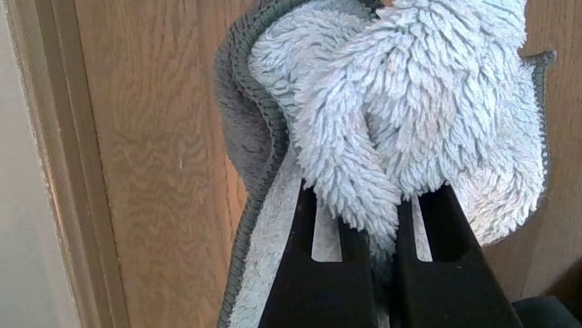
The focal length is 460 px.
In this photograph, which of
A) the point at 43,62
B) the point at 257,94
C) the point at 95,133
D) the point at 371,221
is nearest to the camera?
the point at 371,221

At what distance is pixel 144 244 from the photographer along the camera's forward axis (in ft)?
1.823

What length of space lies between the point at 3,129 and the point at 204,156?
0.179 meters

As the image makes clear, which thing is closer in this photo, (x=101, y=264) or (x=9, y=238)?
(x=9, y=238)

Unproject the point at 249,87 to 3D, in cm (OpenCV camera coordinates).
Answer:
(-1.0, -2.0, 12.0)

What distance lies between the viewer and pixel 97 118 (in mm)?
484

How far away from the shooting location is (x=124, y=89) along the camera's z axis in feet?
1.533

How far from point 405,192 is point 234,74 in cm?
5.5

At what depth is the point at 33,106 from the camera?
406 millimetres

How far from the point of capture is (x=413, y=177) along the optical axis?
0.099 meters

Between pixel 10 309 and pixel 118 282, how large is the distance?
15.6 centimetres

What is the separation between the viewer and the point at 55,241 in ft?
1.551

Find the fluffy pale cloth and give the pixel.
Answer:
(412, 72)

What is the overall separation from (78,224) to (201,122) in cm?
15.7

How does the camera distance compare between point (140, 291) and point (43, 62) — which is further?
point (140, 291)

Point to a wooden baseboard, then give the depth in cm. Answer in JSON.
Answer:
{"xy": [57, 129], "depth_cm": 42.7}

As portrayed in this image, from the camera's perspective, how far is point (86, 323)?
1.775 feet

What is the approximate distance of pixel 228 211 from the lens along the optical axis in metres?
0.527

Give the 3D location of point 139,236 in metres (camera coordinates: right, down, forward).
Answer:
(-0.173, 0.082, 0.550)
